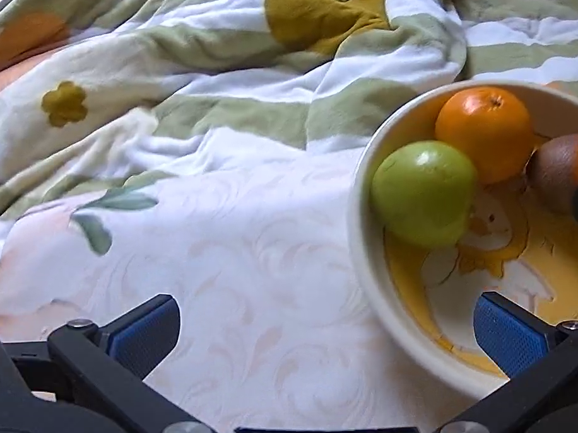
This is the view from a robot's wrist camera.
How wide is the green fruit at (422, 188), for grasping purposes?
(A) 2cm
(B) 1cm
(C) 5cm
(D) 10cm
C
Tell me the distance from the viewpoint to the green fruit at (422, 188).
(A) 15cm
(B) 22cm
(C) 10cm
B
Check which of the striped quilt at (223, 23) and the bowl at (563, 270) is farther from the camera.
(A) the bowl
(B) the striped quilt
B
